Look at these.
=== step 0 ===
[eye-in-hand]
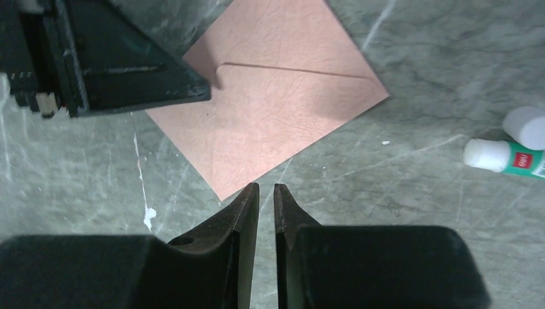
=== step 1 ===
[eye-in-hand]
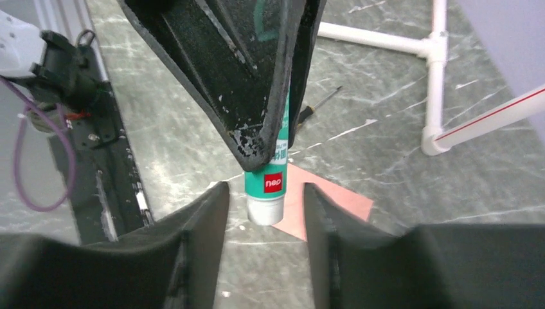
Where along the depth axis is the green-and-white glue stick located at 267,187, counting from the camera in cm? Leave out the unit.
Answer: 12.2
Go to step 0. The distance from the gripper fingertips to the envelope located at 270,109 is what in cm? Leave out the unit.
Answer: 7.6
